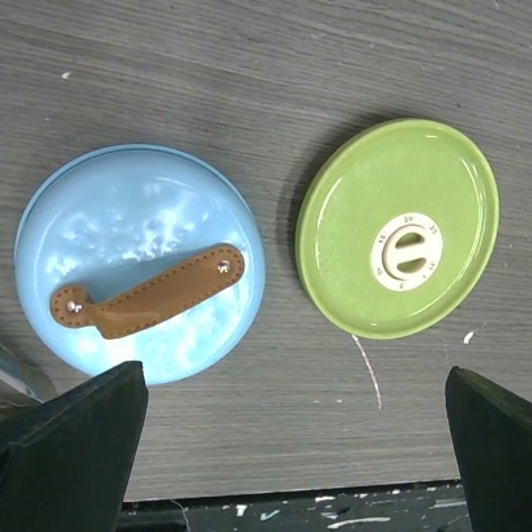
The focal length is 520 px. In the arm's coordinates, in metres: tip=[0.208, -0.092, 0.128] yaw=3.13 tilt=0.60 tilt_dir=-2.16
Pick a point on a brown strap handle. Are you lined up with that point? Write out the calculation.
Brown strap handle: at (204, 275)
Going straight down, the gripper lands at: (226, 281)
Error right in the picture ≈ -0.009 m
Error up in the picture ≈ 0.004 m
Picture right, in the arm's axes = (cos(yaw), sin(yaw)) = (cos(3.13), sin(3.13)) = (-1.000, 0.012)
Picture up, in the arm's axes = (-sin(yaw), cos(yaw)) = (-0.012, -1.000)
Move = error right × picture right + error up × picture up = -0.009 × (-1.000, 0.012) + 0.004 × (-0.012, -1.000) = (0.009, -0.004) m
Target = tip + move = (0.208, -0.092) + (0.009, -0.004) = (0.217, -0.096) m
Length of the move = √(0.009² + (-0.004)²) = 0.010 m
Lined up (within 0.02 m)? 0.010 < 0.02, so yes
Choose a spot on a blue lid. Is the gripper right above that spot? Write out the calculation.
Blue lid: at (126, 212)
Going straight down, the gripper lands at: (226, 281)
Error right in the picture ≈ -0.038 m
Error up in the picture ≈ 0.032 m
Picture right, in the arm's axes = (cos(yaw), sin(yaw)) = (cos(3.13), sin(3.13)) = (-1.000, 0.012)
Picture up, in the arm's axes = (-sin(yaw), cos(yaw)) = (-0.012, -1.000)
Move = error right × picture right + error up × picture up = -0.038 × (-1.000, 0.012) + 0.032 × (-0.012, -1.000) = (0.038, -0.032) m
Target = tip + move = (0.208, -0.092) + (0.038, -0.032) = (0.246, -0.124) m
Length of the move = √(0.038² + (-0.032)²) = 0.050 m
Lined up (within 0.02 m)? 0.050 ≥ 0.02, so no
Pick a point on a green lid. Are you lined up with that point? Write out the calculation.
Green lid: at (399, 221)
Going straight down, the gripper lands at: (226, 281)
Error right in the picture ≈ 0.095 m
Error up in the picture ≈ 0.018 m
Picture right, in the arm's axes = (cos(yaw), sin(yaw)) = (cos(3.13), sin(3.13)) = (-1.000, 0.012)
Picture up, in the arm's axes = (-sin(yaw), cos(yaw)) = (-0.012, -1.000)
Move = error right × picture right + error up × picture up = 0.095 × (-1.000, 0.012) + 0.018 × (-0.012, -1.000) = (-0.095, -0.017) m
Target = tip + move = (0.208, -0.092) + (-0.095, -0.017) = (0.113, -0.109) m
Length of the move = √((-0.095)² + (-0.017)²) = 0.097 m
Lined up (within 0.02 m)? 0.097 ≥ 0.02, so no
